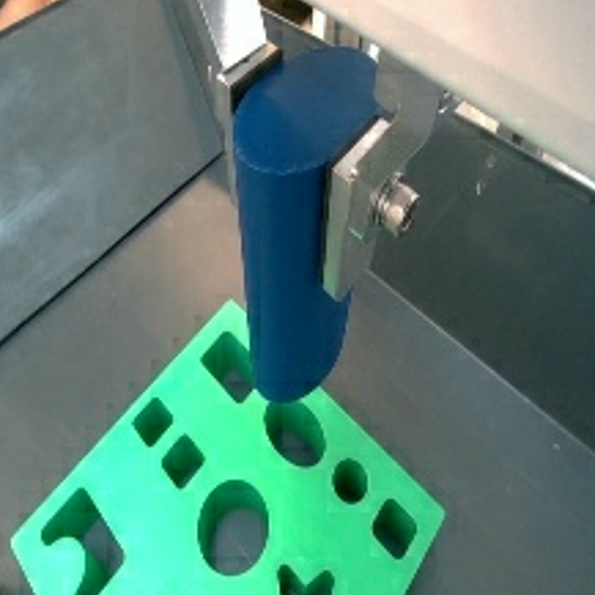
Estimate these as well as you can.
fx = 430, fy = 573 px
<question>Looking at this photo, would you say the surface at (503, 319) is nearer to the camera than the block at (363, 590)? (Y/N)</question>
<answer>N</answer>
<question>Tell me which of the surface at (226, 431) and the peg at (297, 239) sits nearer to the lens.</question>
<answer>peg at (297, 239)</answer>
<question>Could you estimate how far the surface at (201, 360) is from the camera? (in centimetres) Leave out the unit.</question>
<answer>38.0</answer>
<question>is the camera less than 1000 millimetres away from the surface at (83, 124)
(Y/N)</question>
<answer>Y</answer>
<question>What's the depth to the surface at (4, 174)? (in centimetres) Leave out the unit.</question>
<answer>43.2</answer>
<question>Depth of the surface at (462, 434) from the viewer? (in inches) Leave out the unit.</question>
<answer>15.8</answer>
